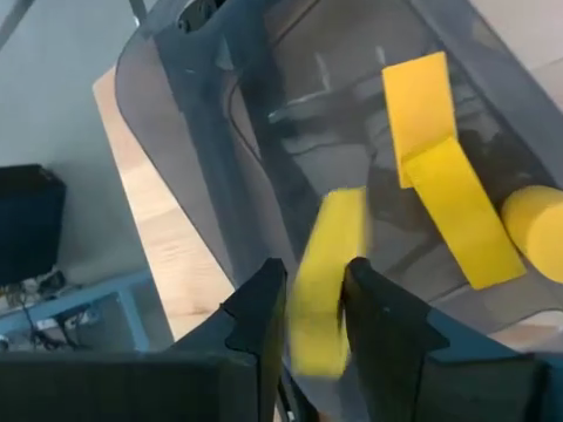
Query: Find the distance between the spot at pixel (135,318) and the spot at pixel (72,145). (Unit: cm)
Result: ~78.6 centimeters
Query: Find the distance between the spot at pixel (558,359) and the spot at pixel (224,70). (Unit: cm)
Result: ~25.3 centimeters
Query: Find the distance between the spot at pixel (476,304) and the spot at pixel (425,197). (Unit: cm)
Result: ~7.7 centimeters
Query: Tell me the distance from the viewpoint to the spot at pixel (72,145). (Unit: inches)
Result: Around 63.4 inches.
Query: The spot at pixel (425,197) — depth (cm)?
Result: Maybe 17.8 centimeters.
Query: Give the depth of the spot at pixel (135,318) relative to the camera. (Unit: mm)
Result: The camera is 1467 millimeters from the spot at pixel (135,318).
